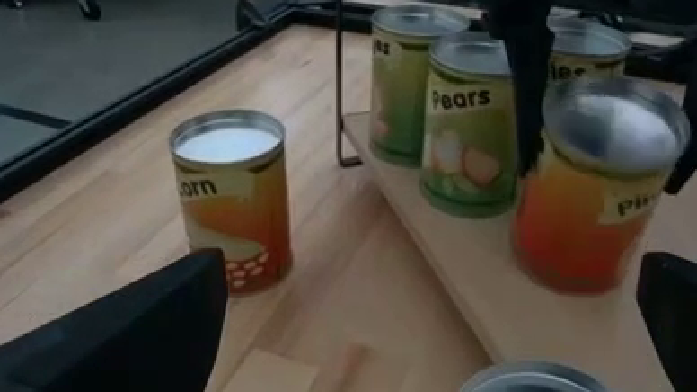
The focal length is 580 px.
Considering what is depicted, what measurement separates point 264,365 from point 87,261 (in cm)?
15.8

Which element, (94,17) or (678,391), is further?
(94,17)

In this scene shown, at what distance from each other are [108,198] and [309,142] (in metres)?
0.18

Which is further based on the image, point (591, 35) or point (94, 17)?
point (94, 17)

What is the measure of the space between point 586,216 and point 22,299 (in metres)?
0.34

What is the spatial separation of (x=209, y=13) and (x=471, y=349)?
3.71 m

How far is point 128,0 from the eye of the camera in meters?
3.93

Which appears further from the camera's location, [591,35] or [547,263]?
[591,35]

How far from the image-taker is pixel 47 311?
0.37 meters

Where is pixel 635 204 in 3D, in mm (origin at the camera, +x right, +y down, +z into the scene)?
(135, 4, 264)

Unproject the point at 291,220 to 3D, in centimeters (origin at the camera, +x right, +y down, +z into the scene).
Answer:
(-4.2, 1.8, 44.9)

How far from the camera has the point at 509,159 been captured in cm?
35.2

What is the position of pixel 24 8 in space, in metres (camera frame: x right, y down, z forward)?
(-2.018, -1.176, 3.740)

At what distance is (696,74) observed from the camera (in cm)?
27.2

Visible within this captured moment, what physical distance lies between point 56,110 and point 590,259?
8.822 feet

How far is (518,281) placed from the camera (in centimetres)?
32.4

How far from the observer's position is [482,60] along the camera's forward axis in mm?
332

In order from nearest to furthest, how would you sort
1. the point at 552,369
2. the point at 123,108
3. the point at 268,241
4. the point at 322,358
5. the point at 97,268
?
the point at 552,369 < the point at 322,358 < the point at 268,241 < the point at 97,268 < the point at 123,108

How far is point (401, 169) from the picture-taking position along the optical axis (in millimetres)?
419

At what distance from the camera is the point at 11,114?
2537 mm

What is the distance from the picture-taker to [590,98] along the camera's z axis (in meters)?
0.27

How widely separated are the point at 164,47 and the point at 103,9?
2.763ft

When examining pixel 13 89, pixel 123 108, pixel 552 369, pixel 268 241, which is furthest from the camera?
pixel 13 89
